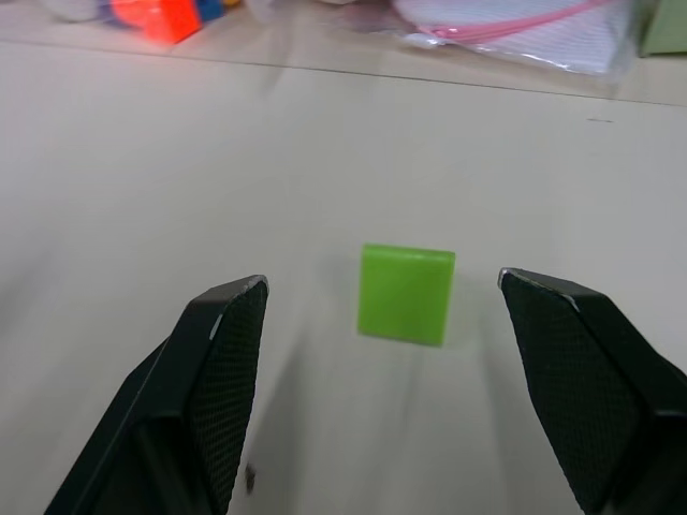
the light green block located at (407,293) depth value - 13.4 cm
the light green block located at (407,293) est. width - 2.8 cm
